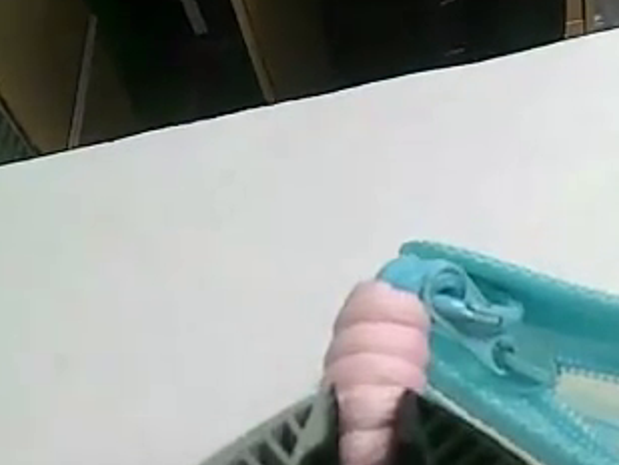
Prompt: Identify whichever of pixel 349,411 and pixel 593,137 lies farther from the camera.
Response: pixel 593,137

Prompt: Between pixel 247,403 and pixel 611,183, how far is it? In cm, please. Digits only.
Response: 20.6

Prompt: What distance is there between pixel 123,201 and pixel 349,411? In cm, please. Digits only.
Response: 40.1

